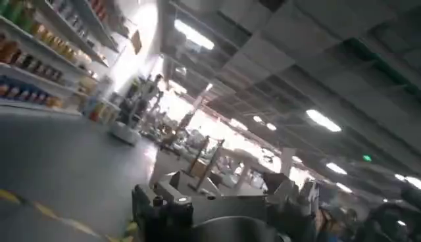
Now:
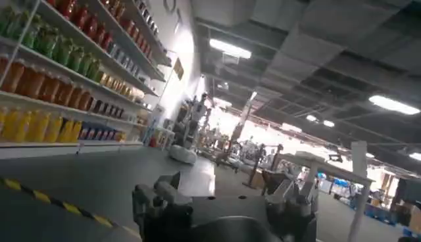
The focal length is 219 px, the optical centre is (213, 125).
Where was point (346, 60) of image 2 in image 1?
[296, 73]
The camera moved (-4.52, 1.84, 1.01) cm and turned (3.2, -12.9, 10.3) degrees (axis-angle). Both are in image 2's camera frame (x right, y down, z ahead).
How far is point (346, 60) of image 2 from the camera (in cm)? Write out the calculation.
Same point in image 1: (296, 73)
Lens distortion: small
Without the rotation = (296, 73) rotated by (-3.2, 12.9, -10.3) degrees = (345, 60)
Parallax in x = 345 − 346 = -1 px, too small to triangulate
Estimated depth ≈ 460.7 cm
